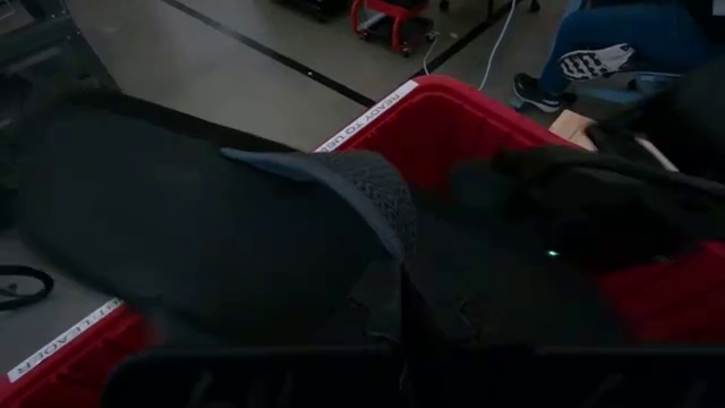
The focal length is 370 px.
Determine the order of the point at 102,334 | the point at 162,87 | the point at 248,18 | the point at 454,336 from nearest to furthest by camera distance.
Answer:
the point at 454,336 → the point at 102,334 → the point at 162,87 → the point at 248,18

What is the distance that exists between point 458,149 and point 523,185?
0.897 feet

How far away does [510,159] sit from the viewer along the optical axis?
0.655 feet

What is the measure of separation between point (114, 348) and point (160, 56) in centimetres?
289.0

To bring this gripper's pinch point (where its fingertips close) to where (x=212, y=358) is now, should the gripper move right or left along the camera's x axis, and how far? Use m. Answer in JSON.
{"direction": "left", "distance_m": 0.024}

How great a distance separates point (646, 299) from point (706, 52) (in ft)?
4.543

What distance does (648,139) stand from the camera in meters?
0.207

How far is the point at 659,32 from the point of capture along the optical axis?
1.273 meters

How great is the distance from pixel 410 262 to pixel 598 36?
5.586 ft

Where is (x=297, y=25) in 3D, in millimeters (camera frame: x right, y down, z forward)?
(-500, -1343, 2696)

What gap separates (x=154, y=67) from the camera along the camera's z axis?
8.227 feet

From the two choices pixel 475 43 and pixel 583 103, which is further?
pixel 475 43

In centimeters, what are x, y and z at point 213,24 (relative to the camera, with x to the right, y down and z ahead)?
(-116.7, -141.0, 280.4)

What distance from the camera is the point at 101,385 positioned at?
0.957 feet

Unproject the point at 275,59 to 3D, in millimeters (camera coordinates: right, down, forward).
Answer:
(-600, -995, 2460)

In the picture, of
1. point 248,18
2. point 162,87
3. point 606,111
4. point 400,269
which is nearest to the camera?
point 400,269

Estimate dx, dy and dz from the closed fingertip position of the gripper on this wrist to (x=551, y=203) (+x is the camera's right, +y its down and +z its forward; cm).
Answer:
(8.5, -2.1, 7.6)

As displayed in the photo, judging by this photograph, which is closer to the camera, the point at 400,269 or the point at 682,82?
the point at 400,269

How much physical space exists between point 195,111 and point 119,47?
3.648ft

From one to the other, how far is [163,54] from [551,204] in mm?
3047

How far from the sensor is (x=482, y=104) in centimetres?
39.5

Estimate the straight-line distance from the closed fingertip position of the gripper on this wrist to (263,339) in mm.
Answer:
53

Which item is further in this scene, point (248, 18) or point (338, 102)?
point (248, 18)

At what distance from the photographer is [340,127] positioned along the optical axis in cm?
202.1

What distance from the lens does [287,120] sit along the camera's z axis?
2.091m

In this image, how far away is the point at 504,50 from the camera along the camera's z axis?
7.651 feet

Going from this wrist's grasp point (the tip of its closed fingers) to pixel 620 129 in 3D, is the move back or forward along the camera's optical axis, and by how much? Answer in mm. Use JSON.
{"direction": "forward", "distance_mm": 107}
